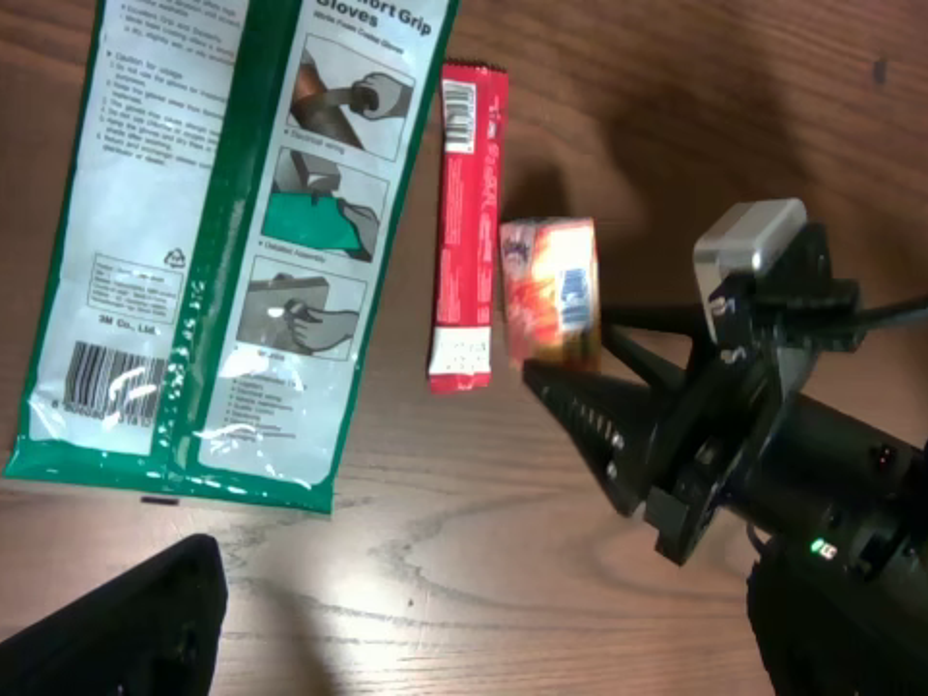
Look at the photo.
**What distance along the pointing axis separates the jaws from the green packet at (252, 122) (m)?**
Approximately 0.204 meters

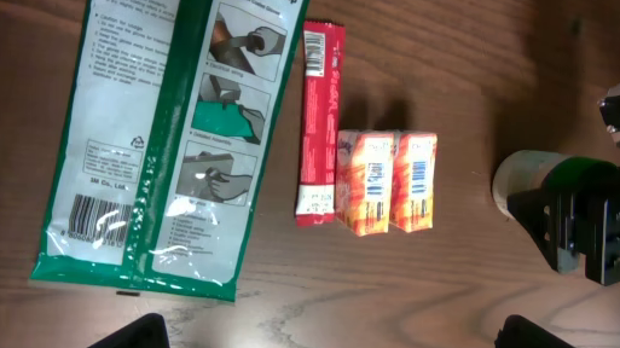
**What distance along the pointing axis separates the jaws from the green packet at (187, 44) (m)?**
Approximately 0.208 meters

